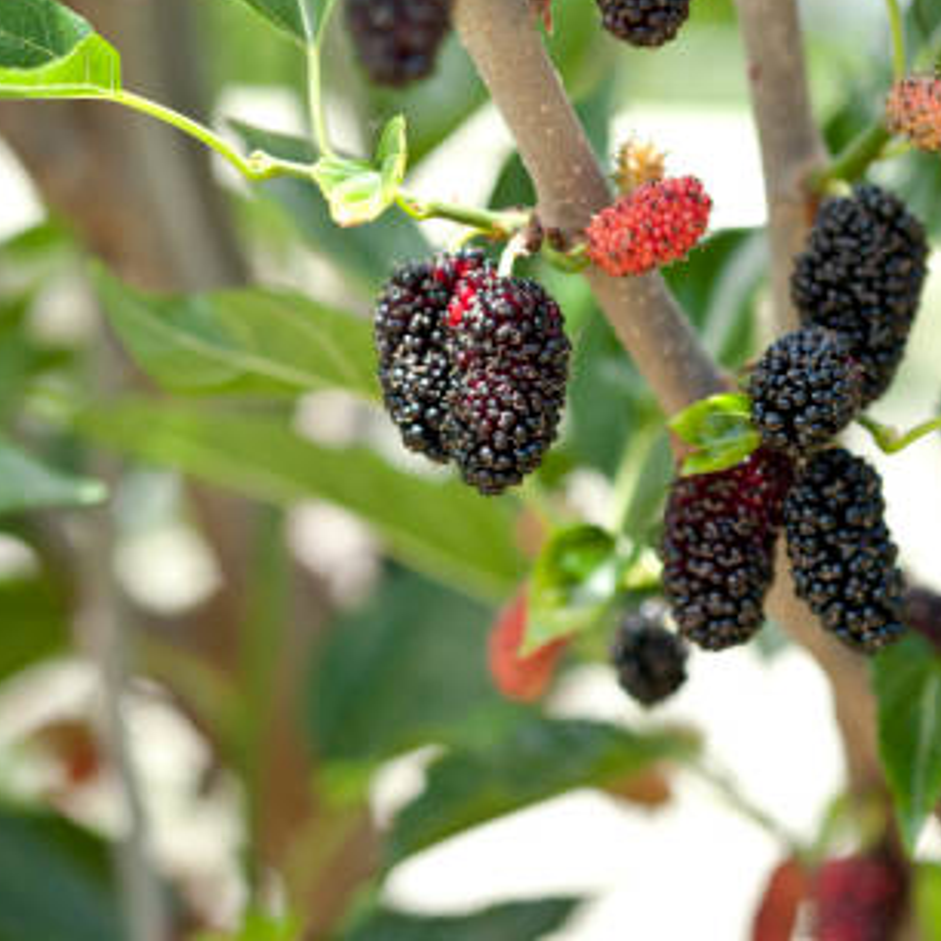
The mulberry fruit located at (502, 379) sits 30.4 centimetres from the camera.
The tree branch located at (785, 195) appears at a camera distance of 36.8 centimetres.
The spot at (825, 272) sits 34.3 centimetres from the camera.
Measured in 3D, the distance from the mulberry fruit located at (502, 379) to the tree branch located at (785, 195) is 7.7 centimetres.
